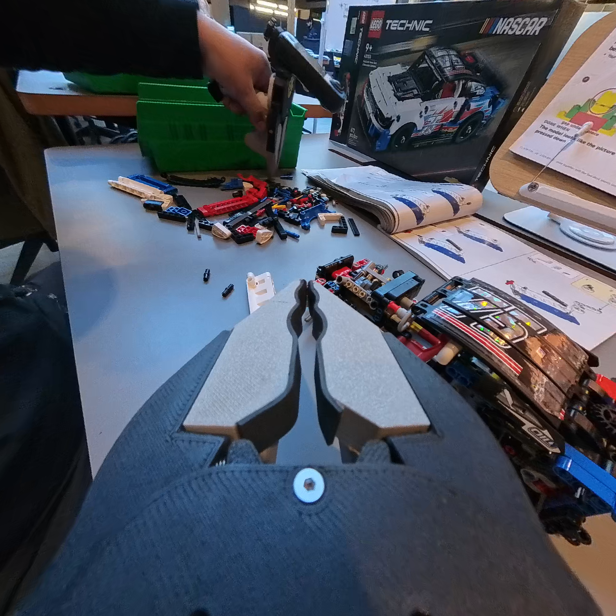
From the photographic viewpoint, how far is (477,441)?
0.06 metres

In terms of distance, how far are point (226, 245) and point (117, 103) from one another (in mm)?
479

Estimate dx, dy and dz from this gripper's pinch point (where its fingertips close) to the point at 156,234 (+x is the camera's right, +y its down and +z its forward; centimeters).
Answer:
(-18.9, -7.8, 16.9)

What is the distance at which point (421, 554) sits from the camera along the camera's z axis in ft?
0.14

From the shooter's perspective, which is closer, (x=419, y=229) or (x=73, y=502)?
(x=73, y=502)

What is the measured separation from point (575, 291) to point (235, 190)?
50.4 cm

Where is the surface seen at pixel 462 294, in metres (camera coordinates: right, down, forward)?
(0.109, -0.010, 0.182)

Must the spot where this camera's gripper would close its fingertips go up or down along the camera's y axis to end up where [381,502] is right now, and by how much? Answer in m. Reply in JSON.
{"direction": "down", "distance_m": 0.050}

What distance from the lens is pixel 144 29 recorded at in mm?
280

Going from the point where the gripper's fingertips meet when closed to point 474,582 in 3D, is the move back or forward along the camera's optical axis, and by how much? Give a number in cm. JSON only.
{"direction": "back", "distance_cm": 11.4}

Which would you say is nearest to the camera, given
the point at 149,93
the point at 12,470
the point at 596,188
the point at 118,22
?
the point at 12,470

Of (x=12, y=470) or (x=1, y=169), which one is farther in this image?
(x=1, y=169)

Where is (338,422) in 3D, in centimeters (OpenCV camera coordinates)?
(0.8, 3.1, 7.1)

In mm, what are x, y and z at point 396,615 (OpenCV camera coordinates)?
(12, 43, 36)

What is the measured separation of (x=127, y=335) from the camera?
0.21 m

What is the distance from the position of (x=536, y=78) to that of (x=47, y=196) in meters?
1.31

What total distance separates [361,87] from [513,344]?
0.73 meters

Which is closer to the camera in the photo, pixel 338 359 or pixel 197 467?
pixel 197 467

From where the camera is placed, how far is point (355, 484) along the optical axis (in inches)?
1.97

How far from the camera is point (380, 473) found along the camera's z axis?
52mm

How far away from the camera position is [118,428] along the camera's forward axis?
0.16 metres

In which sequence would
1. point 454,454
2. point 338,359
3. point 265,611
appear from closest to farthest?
point 265,611 < point 454,454 < point 338,359

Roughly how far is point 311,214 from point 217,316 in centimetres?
22.8

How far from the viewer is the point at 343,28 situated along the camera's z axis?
8.131 ft

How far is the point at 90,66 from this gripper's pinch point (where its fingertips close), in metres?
0.37

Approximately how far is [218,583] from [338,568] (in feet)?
0.06

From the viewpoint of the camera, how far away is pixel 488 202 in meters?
0.52
